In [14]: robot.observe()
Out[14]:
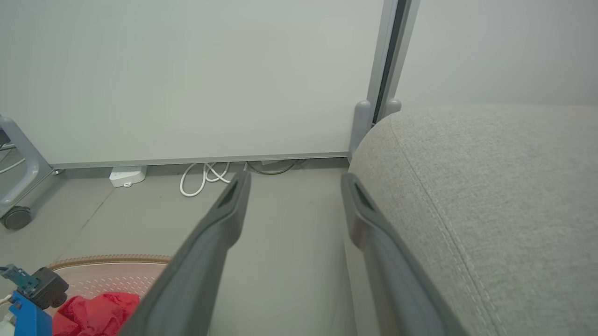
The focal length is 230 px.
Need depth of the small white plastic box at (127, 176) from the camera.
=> About 68.9 cm.
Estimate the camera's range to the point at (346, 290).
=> About 45.9 cm.
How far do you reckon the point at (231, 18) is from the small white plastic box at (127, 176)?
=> About 56.2 cm.
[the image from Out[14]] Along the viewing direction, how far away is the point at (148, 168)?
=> About 76.2 cm.
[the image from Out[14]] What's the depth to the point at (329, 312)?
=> About 42.8 cm.
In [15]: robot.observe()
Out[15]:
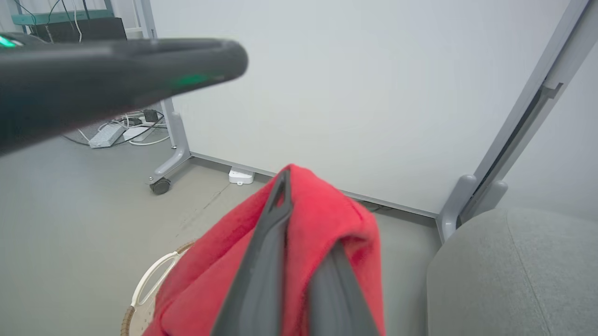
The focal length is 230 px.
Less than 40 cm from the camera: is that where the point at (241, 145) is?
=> No.
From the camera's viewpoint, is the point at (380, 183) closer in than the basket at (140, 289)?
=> No.
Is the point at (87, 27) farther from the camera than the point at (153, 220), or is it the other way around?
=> The point at (87, 27).
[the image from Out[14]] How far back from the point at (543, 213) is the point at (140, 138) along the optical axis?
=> About 46.0 cm.
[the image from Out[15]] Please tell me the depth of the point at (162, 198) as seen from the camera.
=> About 79.3 cm.
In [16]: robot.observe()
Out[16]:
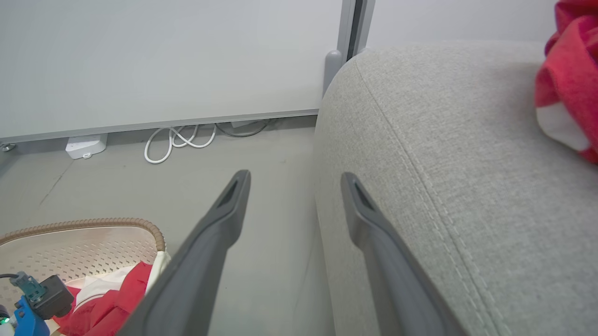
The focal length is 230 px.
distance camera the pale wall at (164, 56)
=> About 49.9 cm.
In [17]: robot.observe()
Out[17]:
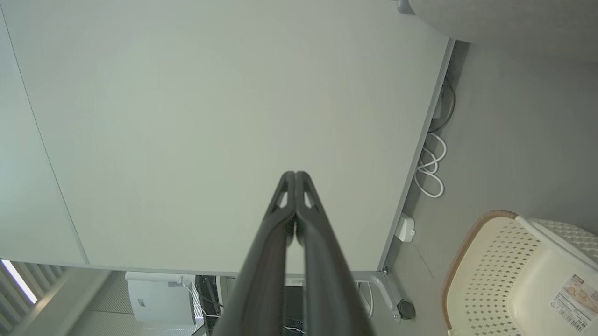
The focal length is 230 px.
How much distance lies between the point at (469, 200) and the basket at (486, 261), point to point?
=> About 21.6 cm.
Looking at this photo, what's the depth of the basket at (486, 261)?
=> About 42.2 cm.
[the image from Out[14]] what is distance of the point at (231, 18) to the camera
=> About 45.2 cm.
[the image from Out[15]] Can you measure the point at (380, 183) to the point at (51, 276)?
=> About 93.0 cm.
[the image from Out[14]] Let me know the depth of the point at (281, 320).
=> About 42.0 cm.
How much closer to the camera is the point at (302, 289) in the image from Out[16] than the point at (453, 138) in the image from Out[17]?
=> 25.6 cm.
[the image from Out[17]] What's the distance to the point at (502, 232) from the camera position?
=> About 38.6 cm.
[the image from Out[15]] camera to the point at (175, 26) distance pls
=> About 63.7 cm.
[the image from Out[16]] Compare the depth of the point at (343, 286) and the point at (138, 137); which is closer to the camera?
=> The point at (343, 286).
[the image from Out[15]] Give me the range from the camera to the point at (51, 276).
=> About 54.3 cm.
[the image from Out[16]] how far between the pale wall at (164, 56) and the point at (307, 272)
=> About 54.8 cm.
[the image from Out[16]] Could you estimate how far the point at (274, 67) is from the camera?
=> About 55.6 cm.
